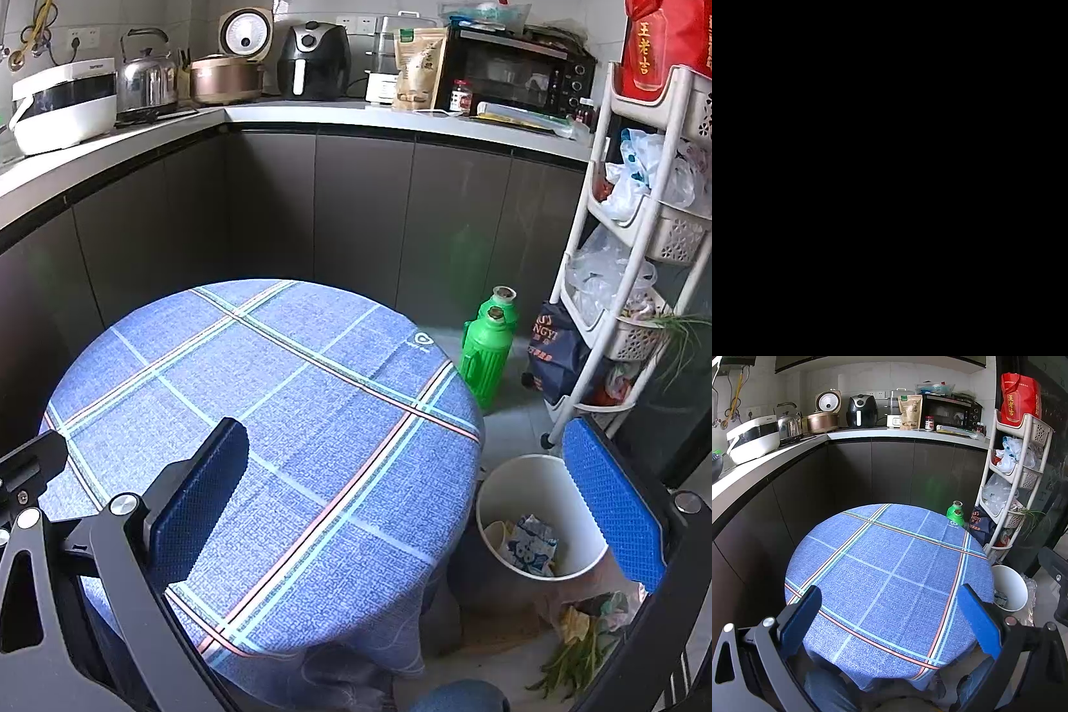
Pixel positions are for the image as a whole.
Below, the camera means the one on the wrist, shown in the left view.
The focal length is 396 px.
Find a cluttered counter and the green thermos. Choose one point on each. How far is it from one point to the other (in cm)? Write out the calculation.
Cluttered counter: pixel (353, 113), depth ~ 106.7 cm
Green thermos: pixel (486, 353), depth ~ 106.6 cm
Offset across the image ~ 79.9 cm
Depth offset = 106.7 - 106.6 = 0.1 cm
Straight-line distance = sqrt(offset across the image**2 + depth offset**2) = sqrt(79.9**2 + 0.1**2) = 79.9 cm
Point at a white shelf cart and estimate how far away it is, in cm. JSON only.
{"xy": [644, 243], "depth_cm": 71.9}
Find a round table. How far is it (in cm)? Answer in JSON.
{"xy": [264, 396], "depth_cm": 44.8}
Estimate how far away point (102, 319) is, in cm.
67.6
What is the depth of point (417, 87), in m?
1.140
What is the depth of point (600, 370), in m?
0.978
